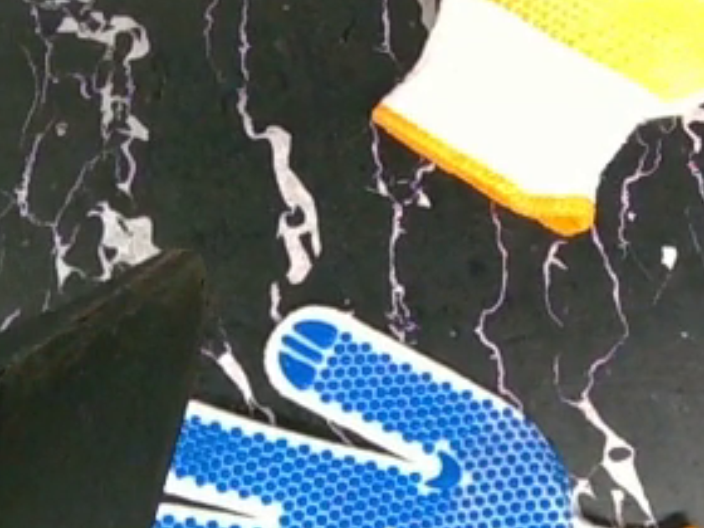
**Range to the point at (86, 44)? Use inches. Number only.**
13.5

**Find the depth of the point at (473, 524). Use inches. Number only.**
12.3

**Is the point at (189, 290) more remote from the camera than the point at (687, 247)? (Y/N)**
N.

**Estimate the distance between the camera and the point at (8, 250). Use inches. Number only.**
13.4

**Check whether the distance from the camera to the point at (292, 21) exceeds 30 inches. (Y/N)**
N.

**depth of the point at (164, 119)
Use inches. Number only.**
13.3

